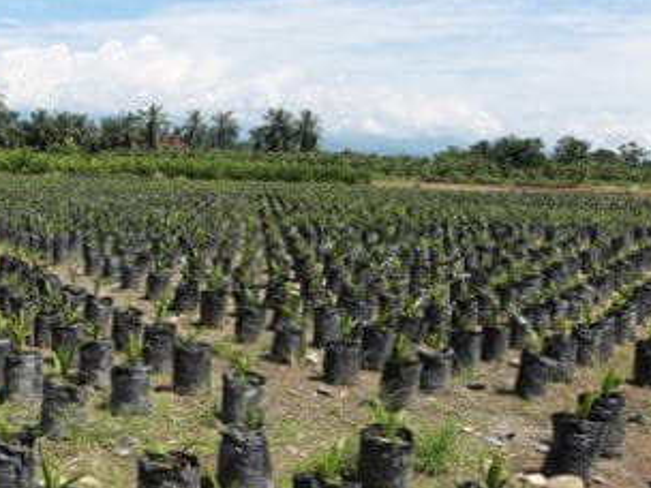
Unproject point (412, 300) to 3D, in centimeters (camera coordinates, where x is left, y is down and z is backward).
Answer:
(-113, 79, -1251)

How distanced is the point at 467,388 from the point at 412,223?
16.1m

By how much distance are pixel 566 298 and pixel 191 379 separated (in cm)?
680

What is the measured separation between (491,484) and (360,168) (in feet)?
181

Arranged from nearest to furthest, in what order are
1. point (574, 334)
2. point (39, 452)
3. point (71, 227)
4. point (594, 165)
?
point (39, 452)
point (574, 334)
point (71, 227)
point (594, 165)

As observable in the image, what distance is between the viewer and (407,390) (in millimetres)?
9090

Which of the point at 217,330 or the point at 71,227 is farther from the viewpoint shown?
the point at 71,227

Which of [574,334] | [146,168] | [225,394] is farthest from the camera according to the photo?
[146,168]

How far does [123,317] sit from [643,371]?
6.14 m

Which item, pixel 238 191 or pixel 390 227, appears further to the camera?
pixel 238 191

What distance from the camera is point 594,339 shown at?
11.4 metres

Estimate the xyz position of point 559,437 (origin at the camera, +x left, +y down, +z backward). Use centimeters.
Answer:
(-177, 151, -722)

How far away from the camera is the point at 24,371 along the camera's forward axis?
8.17 meters

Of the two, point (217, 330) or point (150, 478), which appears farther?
point (217, 330)

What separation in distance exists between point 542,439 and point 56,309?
19.4ft

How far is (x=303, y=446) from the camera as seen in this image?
7.69 metres

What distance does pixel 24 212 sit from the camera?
81.5 feet

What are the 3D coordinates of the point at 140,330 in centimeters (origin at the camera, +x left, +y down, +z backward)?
(216, 101, -1023)

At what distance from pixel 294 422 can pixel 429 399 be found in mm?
1771

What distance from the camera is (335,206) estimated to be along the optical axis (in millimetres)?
32062

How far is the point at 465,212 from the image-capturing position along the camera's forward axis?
2994 cm

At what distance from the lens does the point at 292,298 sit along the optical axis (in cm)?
1211

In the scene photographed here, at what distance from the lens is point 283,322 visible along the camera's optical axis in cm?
1090
